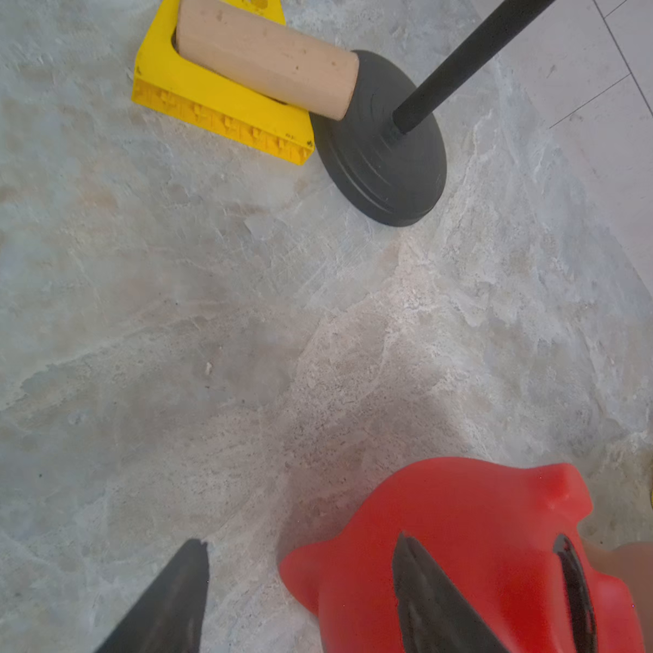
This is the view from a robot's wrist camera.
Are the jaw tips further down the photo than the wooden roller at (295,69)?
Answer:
yes
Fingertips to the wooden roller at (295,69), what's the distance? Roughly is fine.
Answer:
202 mm
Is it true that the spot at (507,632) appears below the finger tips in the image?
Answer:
yes
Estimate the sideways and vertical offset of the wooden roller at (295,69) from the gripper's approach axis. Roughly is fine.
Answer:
4 mm to the left, 121 mm up
